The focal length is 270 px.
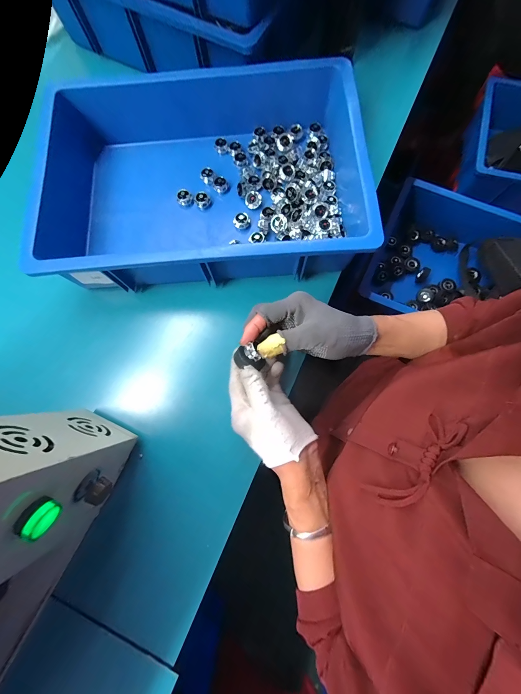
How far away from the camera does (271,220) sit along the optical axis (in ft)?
1.34

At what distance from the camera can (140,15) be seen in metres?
0.41

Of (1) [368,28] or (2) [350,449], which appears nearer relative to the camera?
(2) [350,449]

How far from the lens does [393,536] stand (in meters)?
0.22

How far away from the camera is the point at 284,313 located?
0.32 meters

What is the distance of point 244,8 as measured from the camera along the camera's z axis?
35.1 cm

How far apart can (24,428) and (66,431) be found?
0.132 ft

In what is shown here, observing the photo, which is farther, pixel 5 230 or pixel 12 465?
pixel 5 230

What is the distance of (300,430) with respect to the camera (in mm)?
303

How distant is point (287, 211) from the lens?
1.318 ft

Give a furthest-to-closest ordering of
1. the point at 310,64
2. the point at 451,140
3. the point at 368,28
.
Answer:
the point at 451,140
the point at 368,28
the point at 310,64

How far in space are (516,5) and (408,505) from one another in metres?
1.07

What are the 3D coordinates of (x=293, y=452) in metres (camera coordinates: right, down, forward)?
(0.035, 0.111, 0.282)

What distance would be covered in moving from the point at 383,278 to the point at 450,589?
587mm

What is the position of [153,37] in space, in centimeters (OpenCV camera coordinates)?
(-17.2, -49.9, 43.2)

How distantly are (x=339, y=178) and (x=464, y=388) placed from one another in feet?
1.18

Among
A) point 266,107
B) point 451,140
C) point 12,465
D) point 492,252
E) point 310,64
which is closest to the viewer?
point 12,465

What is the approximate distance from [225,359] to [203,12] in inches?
21.17

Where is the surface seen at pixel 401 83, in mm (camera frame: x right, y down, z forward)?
(259, -483, 491)

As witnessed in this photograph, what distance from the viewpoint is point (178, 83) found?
1.288ft

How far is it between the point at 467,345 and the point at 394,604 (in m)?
0.25

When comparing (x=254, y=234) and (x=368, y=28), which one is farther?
(x=368, y=28)

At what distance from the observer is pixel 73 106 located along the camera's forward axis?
0.41 metres
